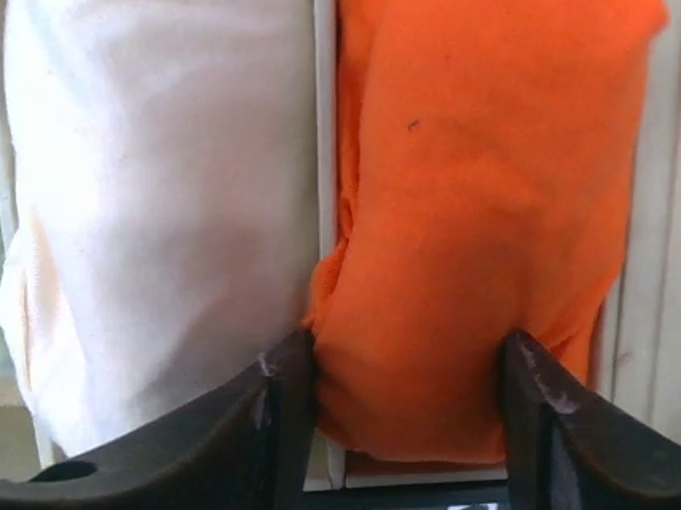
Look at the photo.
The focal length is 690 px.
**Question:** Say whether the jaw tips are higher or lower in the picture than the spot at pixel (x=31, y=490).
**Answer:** higher

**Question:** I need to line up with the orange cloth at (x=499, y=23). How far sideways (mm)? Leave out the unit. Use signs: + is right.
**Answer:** +18

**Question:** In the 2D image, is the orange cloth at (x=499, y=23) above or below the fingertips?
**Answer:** above

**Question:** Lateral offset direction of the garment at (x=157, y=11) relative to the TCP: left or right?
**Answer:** left

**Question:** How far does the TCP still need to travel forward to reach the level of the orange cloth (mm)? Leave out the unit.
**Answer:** 27

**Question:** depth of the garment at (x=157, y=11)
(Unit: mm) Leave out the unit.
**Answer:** 127

